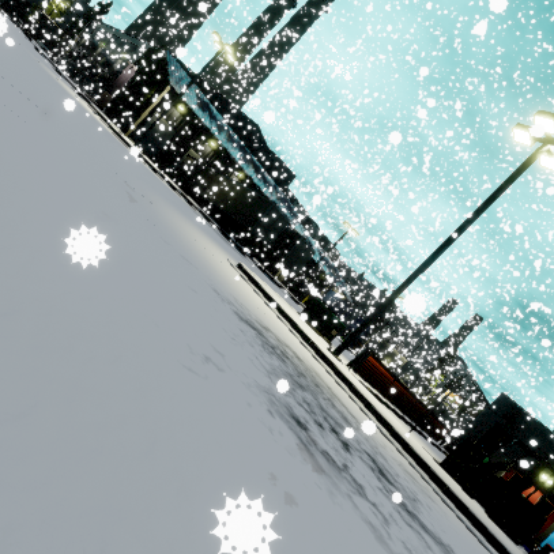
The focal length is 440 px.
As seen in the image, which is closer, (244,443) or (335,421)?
(244,443)

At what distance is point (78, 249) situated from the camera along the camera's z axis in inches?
65.4

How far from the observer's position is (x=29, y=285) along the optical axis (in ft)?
7.48

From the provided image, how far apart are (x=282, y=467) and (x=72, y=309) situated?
1832 millimetres

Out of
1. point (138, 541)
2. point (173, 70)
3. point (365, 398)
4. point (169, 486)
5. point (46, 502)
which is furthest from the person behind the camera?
point (173, 70)

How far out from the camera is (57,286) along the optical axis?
8.34ft

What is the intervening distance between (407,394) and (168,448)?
20.0m

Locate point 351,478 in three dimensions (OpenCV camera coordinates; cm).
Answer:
(74, 206, 444)

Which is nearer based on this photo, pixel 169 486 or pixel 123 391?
pixel 169 486

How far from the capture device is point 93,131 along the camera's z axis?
1553 cm

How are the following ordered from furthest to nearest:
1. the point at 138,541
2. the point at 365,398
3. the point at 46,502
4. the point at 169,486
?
the point at 365,398, the point at 169,486, the point at 138,541, the point at 46,502

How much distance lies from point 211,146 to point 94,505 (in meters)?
46.8

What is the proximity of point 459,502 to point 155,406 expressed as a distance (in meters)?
8.91

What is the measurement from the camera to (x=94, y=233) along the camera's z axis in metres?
1.66

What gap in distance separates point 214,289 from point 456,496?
6610mm

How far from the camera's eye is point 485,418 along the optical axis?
26978mm

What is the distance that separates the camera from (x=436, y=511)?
717 cm

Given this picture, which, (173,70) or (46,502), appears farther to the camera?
(173,70)

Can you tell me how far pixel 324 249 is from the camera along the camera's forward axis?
7635 cm

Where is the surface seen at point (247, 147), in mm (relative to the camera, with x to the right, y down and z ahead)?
(-3472, -14006, 47771)

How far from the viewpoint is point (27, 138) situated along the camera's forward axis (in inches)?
213

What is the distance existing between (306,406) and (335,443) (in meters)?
0.63

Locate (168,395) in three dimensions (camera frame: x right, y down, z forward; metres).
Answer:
(-0.66, 0.72, 2.56)
